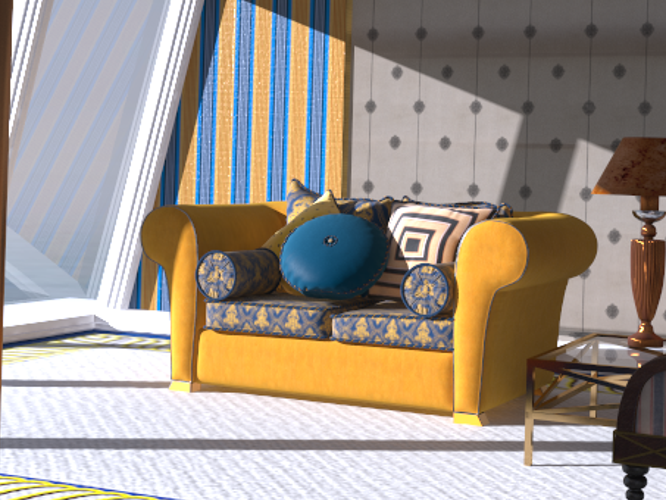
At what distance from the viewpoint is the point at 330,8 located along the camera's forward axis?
7.74m

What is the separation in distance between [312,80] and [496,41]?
45.9 inches

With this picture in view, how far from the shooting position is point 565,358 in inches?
398

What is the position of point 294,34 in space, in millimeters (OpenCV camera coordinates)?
(-231, -1305, 7850)

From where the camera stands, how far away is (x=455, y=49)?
7.44 meters

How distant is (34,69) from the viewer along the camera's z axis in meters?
6.89

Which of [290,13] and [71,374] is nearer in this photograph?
[71,374]

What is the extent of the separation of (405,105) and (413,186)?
477mm

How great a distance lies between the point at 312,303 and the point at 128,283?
9.93 ft

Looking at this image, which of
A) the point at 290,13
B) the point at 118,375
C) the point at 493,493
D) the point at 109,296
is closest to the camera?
the point at 493,493

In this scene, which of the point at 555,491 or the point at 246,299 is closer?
the point at 555,491

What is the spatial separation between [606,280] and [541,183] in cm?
65

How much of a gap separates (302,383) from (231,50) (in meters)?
3.11

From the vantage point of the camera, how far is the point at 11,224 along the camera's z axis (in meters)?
31.4

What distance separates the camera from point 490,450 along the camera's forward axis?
4.72m

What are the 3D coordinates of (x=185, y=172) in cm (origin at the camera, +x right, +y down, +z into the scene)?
(-92, -49, 822)

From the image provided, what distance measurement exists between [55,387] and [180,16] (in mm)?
3043

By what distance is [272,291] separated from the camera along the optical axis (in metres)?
5.98

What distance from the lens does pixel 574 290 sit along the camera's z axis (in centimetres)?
720

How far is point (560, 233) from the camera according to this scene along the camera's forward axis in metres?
5.48

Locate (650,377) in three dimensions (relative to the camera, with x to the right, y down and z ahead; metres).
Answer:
(0.85, 0.34, 3.47)

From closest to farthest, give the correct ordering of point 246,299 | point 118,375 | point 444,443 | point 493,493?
1. point 493,493
2. point 444,443
3. point 246,299
4. point 118,375
